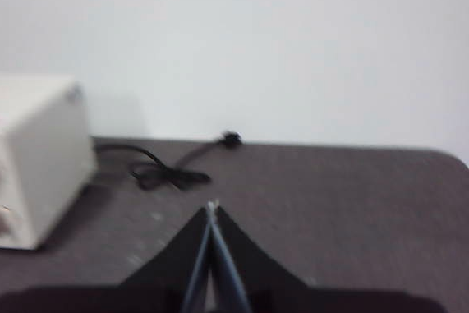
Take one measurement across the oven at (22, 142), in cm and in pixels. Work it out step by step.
Actual size ≈ 26.2 cm
Endpoints: (19, 249), (24, 75)
Apparent size = sqrt((24 - 19)^2 + (249 - 75)^2) = 174 px
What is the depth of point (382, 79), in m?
0.722
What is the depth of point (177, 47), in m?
0.723
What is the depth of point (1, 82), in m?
0.556
